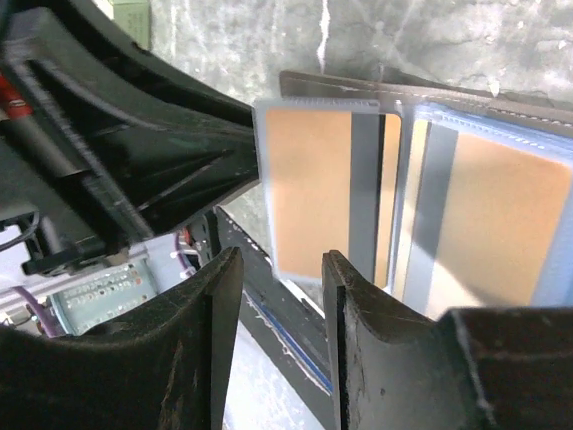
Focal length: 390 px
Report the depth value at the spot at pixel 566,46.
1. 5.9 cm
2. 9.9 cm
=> 2
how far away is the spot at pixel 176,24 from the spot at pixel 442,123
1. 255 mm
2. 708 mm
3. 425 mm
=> 1
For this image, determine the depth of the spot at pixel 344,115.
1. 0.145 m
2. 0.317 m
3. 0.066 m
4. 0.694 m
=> 1
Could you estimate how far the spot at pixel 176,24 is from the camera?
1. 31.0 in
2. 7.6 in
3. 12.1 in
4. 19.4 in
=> 3
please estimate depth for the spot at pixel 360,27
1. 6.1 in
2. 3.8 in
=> 1
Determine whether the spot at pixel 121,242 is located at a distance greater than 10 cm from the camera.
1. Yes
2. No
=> 1
